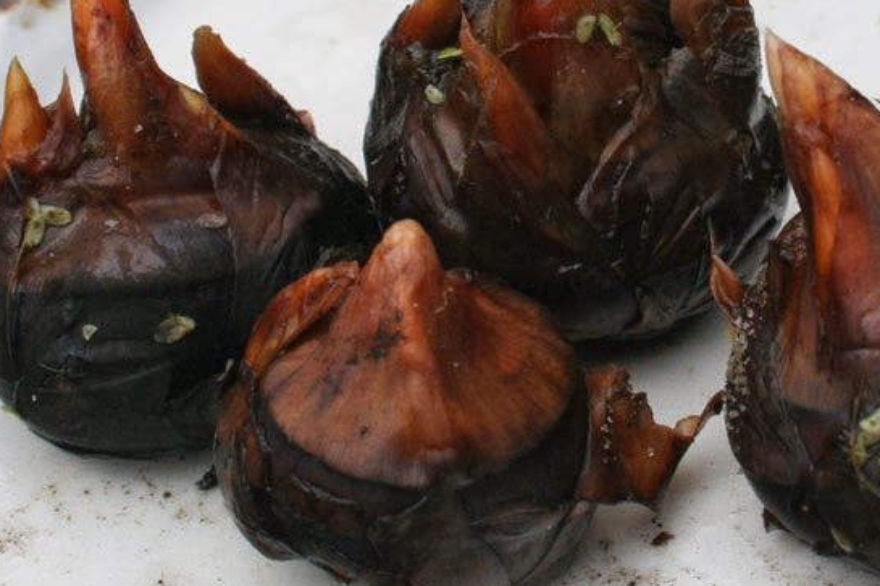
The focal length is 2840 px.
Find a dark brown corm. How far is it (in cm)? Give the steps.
Pixel: (141, 230)
Edges: (68, 447), (209, 31)
Apparent span = sqrt((209 - 68)^2 + (447 - 31)^2) = 439 px
Physical span ≈ 3.2 cm
Distance from the camera = focal length * physical span / apparent span = 2840 * 3.2 / 439 = 20.7 cm
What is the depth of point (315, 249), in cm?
20.9
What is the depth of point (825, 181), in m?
0.191
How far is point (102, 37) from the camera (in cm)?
20.6
